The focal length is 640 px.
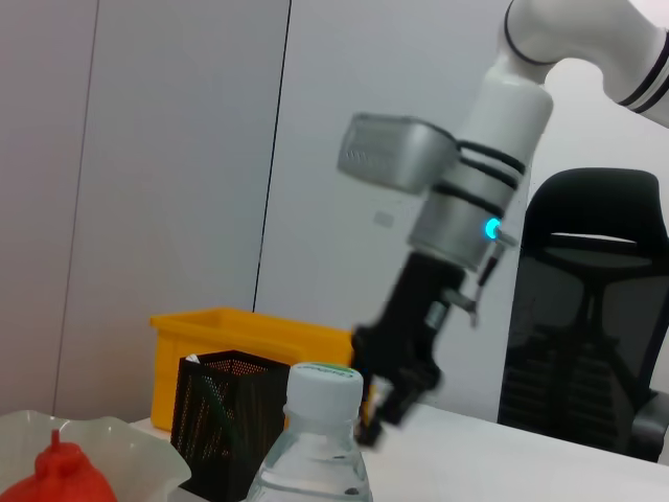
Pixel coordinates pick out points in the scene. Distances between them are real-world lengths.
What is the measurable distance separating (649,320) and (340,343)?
3.830 ft

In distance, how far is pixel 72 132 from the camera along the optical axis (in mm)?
638

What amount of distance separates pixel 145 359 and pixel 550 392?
122.5 centimetres

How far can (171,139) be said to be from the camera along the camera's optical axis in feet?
2.552

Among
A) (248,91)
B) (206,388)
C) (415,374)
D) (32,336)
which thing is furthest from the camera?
(248,91)

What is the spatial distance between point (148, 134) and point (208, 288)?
243mm

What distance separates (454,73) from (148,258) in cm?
50.3

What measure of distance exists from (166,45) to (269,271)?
390 mm

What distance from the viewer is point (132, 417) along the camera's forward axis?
30.10 inches

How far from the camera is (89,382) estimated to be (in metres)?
0.698

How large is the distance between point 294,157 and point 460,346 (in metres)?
0.384

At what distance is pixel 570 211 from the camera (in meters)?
1.744

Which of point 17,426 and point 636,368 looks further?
point 636,368

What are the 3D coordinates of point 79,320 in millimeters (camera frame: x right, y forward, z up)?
(-260, 675, -71)

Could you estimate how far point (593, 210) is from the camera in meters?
1.710

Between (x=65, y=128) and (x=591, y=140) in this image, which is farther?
(x=591, y=140)

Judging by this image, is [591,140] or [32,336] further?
[591,140]

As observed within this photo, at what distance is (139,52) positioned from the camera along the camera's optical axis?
0.712 metres

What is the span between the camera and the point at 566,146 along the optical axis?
1.835 m

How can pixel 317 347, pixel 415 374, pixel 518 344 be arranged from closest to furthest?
pixel 415 374
pixel 317 347
pixel 518 344

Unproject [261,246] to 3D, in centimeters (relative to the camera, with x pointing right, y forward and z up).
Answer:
(-10.5, 101.6, 1.1)

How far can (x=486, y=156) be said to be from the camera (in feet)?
1.534

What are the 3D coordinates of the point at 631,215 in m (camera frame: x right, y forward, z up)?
(0.783, 1.653, 0.096)
